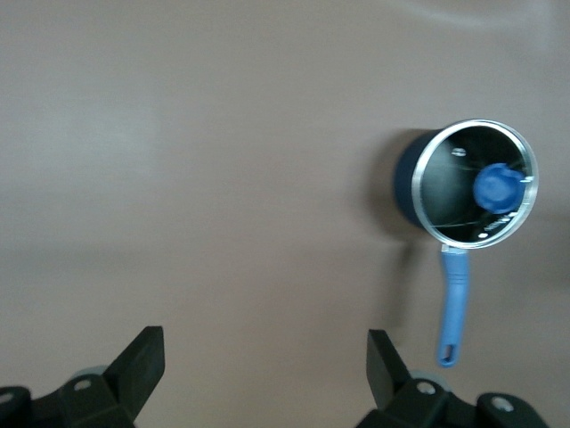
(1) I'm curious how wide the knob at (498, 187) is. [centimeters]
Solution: About 6.2 cm
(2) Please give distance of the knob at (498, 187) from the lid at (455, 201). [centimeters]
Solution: About 10.7 cm
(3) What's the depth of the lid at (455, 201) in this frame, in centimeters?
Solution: About 52.3 cm
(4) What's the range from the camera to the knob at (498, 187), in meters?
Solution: About 0.416 m
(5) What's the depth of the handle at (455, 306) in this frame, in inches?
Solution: About 18.8 in
